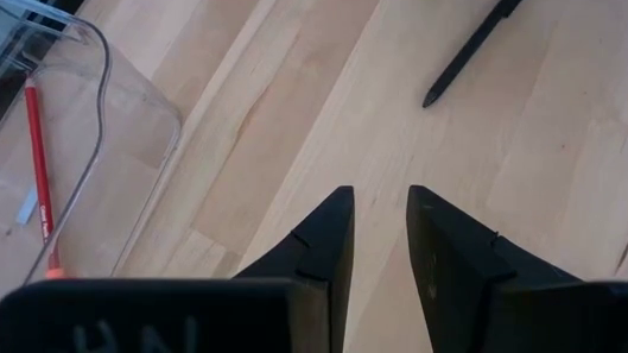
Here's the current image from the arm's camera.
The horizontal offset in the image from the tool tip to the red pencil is 0.226 m to the left.
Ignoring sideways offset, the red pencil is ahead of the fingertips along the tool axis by 0.134 m.
